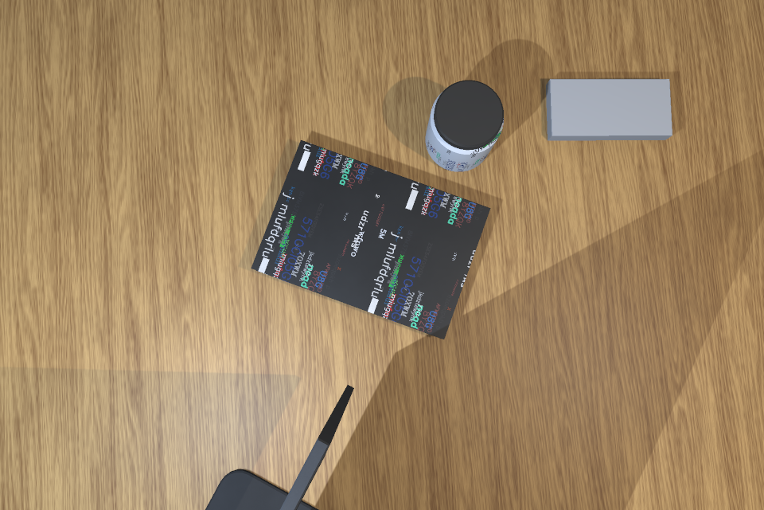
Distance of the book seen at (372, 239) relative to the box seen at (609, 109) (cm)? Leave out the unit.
33.9
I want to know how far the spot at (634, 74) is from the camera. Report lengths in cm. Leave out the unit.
85.2
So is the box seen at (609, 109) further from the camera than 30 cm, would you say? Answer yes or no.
Yes
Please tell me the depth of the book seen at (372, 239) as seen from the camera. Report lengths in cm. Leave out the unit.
79.8
